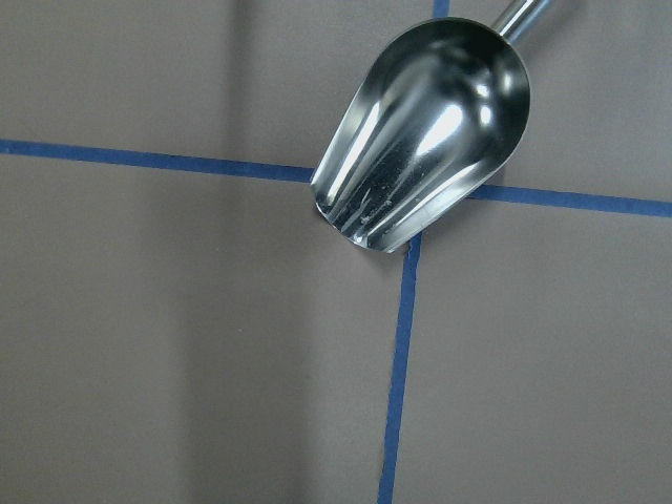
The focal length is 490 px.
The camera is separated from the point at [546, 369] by 32.6 cm.
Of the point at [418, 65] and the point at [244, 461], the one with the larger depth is the point at [244, 461].
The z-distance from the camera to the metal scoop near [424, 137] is 30.2 cm.
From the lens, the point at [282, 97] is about 32.4 cm away.
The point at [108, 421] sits 34.6 cm from the camera.
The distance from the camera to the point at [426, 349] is 33.0 cm.
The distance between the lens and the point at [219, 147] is 32.9 cm.
